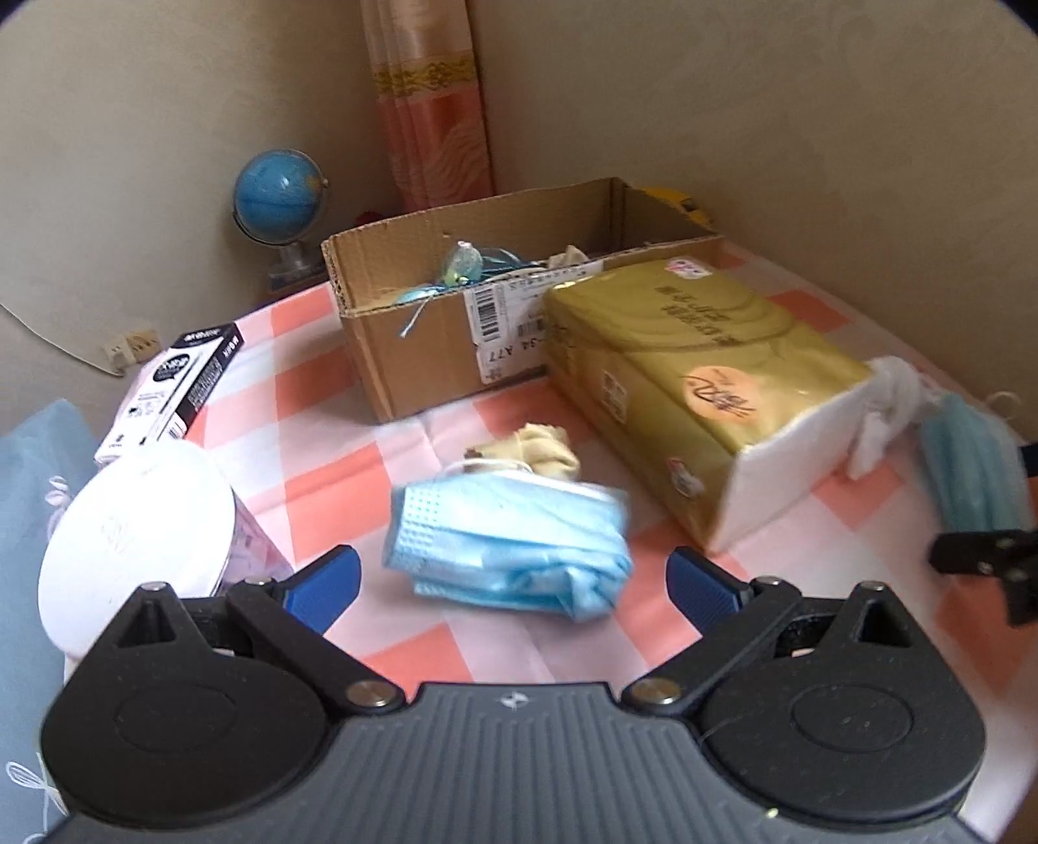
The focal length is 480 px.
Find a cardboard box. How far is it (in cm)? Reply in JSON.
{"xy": [445, 361], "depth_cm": 24.2}
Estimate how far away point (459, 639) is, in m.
0.17
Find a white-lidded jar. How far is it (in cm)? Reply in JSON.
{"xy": [160, 514], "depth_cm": 13.5}
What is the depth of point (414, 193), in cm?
79.4
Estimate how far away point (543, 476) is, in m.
0.19
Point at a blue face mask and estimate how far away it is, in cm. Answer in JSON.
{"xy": [510, 540], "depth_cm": 14.8}
